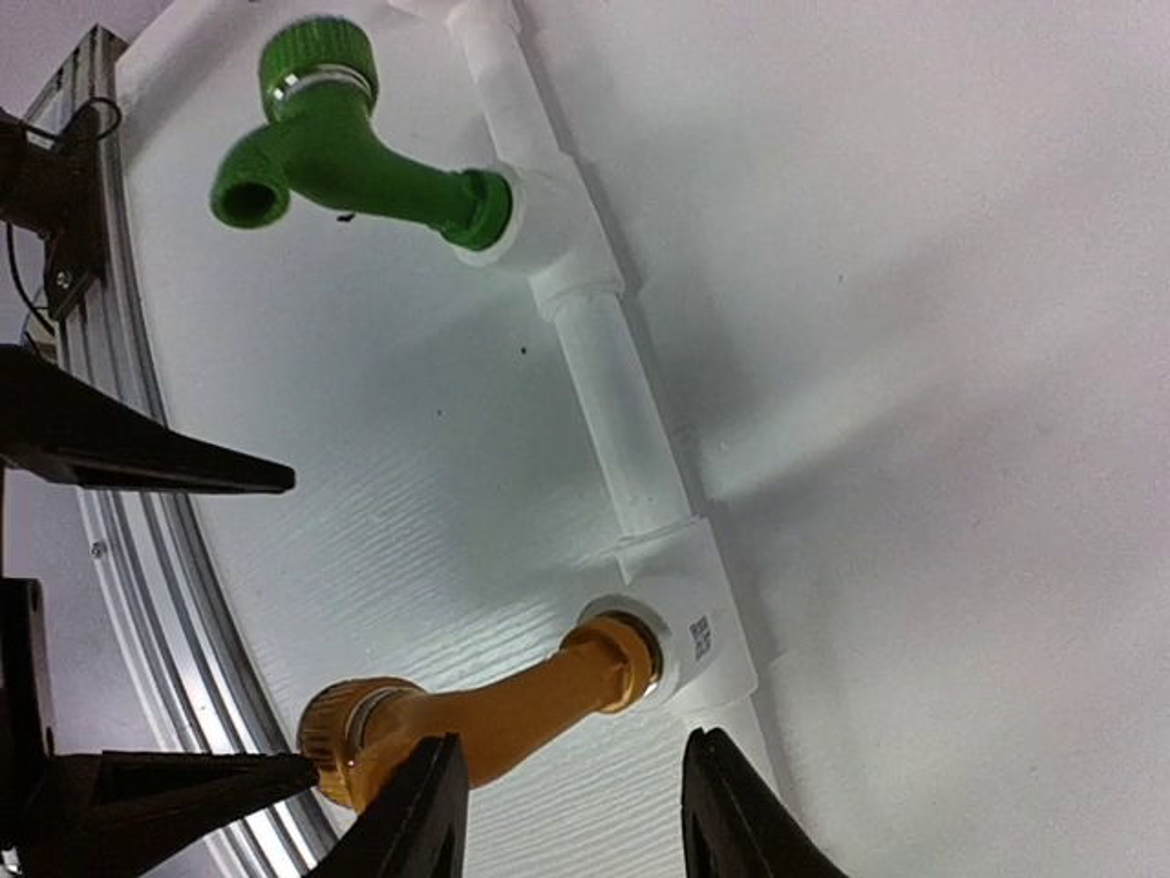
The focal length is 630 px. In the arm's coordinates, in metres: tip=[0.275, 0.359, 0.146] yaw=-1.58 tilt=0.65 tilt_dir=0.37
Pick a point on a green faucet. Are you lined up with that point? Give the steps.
Green faucet: at (319, 150)
Spot straight below the gripper: (657, 657)
Error right in the image ≈ -0.077 m
Error up in the image ≈ 0.135 m
Image right, in the arm's axes = (cos(yaw), sin(yaw)) = (cos(-1.58), sin(-1.58)) = (-0.009, -1.000)
Image up, in the arm's axes = (-sin(yaw), cos(yaw)) = (1.000, -0.009)
Move = error right × image right + error up × image up = -0.077 × (-0.009, -1.000) + 0.135 × (1.000, -0.009) = (0.136, 0.076) m
Target = tip + move = (0.275, 0.359) + (0.136, 0.076) = (0.411, 0.435) m
Distance to move = √(0.136² + 0.076²) = 0.156 m
Lined up (within 0.02 m)? 0.156 ≥ 0.02, so no
